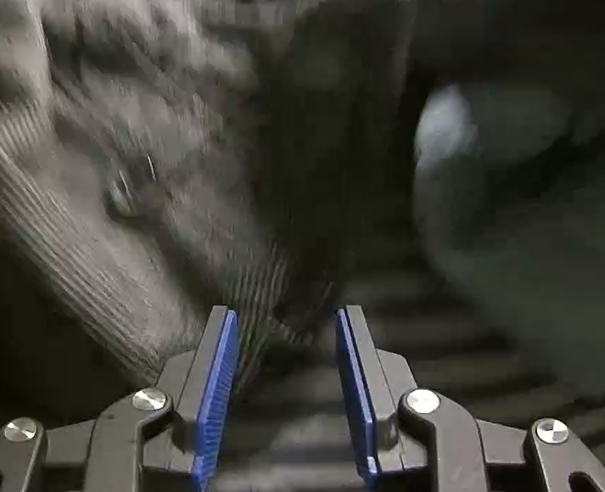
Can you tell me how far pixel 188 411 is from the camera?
75mm

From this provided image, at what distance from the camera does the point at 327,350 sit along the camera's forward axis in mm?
179

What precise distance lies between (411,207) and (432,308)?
4.7cm

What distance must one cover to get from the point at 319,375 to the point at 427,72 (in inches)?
5.13

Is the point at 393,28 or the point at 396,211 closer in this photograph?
the point at 393,28

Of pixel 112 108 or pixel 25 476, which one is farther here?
pixel 112 108

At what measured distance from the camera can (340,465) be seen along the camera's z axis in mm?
163

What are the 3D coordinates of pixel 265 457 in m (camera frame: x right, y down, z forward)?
(-0.014, 0.088, 0.164)

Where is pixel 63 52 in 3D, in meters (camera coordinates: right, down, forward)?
(-0.122, -0.095, 0.179)

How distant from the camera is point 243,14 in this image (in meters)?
0.208

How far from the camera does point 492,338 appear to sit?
0.587 feet

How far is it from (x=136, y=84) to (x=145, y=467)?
171mm

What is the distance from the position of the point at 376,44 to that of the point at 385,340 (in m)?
0.120

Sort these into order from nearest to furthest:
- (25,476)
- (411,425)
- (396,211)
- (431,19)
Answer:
(25,476) → (411,425) → (431,19) → (396,211)

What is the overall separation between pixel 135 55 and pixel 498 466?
0.708 feet

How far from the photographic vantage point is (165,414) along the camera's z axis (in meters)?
0.076

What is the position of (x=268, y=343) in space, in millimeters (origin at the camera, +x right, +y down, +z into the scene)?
(-12, 36, 156)

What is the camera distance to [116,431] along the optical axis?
6.8 cm

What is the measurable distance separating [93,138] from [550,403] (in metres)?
0.237

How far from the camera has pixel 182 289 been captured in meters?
0.155

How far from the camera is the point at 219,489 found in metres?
0.159

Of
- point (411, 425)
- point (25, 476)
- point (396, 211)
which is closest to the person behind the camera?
point (25, 476)

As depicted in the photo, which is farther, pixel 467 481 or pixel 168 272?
pixel 168 272
